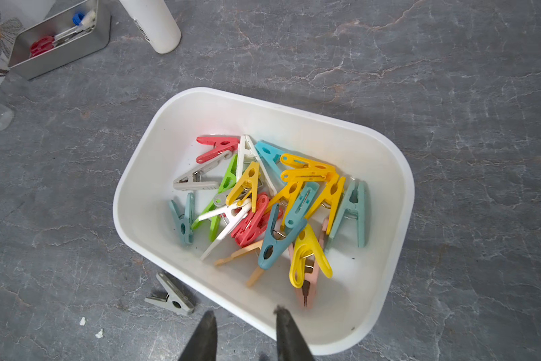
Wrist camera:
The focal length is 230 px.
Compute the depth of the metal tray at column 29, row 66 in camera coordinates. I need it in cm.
43 centimetres.
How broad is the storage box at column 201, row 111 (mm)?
163 millimetres.
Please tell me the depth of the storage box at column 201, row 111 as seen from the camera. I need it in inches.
10 inches.
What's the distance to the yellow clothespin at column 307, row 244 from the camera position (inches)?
8 inches.
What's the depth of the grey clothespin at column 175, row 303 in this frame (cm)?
24 centimetres.
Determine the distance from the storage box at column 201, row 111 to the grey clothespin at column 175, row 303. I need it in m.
0.20 metres.
